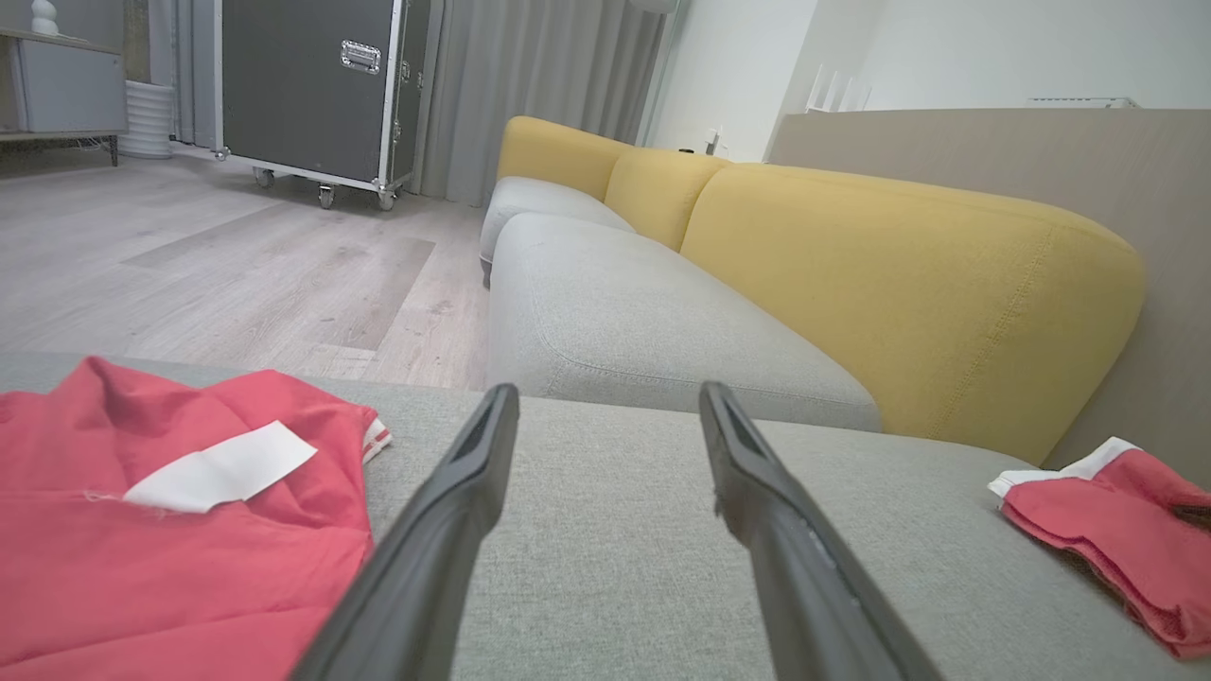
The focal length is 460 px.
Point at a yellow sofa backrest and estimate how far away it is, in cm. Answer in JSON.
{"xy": [965, 291], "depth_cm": 66.4}
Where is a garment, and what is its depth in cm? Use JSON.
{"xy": [153, 592], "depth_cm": 13.0}
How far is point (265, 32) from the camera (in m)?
1.816
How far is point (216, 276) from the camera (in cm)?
122.4
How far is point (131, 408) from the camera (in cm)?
17.8
